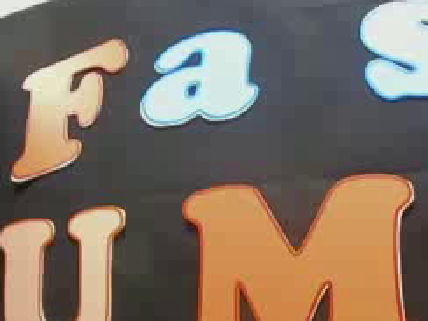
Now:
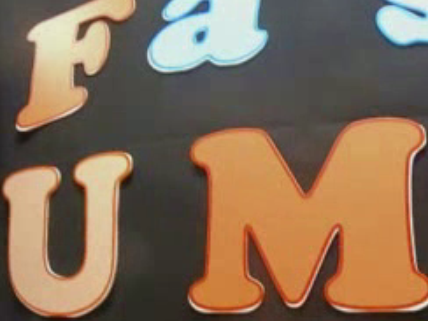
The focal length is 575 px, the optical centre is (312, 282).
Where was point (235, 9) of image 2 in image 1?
[227, 62]
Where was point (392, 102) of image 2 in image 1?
[380, 157]
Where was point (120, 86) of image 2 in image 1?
[113, 139]
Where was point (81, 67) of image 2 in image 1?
[75, 119]
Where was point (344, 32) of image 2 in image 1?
[334, 86]
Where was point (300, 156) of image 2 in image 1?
[291, 213]
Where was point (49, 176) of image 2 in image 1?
[44, 228]
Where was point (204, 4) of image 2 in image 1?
[196, 57]
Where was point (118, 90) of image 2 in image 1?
[111, 143]
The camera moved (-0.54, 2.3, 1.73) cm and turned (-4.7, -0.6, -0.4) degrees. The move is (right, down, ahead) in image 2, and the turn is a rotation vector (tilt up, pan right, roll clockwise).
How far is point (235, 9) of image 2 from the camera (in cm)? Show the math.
Same point in image 1: (227, 62)
Lens distortion: too large to triangulate
Estimated depth ≈ 97.3 cm
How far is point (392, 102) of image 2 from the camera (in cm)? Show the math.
Same point in image 1: (380, 157)
Lens distortion: too large to triangulate
Estimated depth ≈ 87.3 cm
